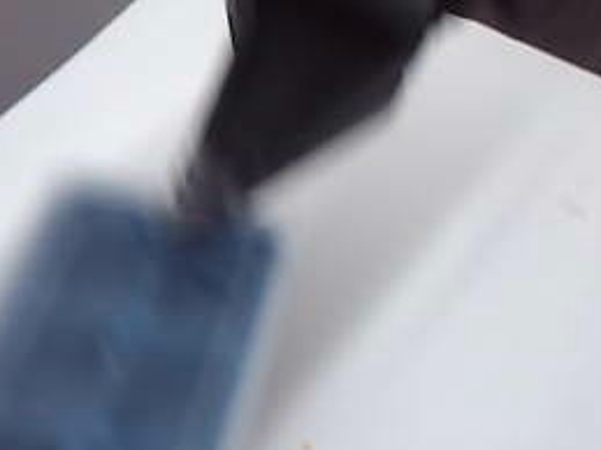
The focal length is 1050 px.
### Compared with the spot at (551, 19), is the spot at (295, 89) farther from the camera?
nope

### Distance of the spot at (548, 35) relative to the spot at (467, 288), in centimetres? Number only.
141.7

### How far does the spot at (45, 444) lie from the point of view of this shot, in centimetres? Number only.
23.7

### How far does the spot at (26, 161) lie from the point of view of this shot, in centimetres? Number only.
46.6

